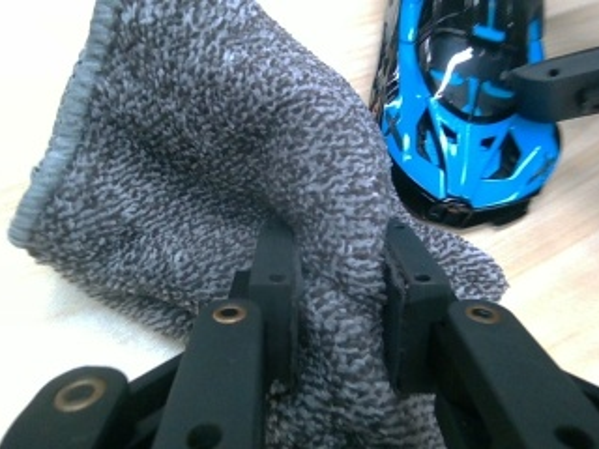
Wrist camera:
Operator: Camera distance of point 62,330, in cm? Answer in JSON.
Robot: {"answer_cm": 12.1}
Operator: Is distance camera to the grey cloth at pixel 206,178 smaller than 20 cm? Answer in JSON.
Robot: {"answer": true}
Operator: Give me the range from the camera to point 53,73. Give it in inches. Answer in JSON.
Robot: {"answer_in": 6.2}
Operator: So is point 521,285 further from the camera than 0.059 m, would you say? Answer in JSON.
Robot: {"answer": true}
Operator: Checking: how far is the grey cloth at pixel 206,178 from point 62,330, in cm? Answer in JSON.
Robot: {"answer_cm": 7.2}
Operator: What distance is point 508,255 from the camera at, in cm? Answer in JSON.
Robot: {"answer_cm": 15.2}
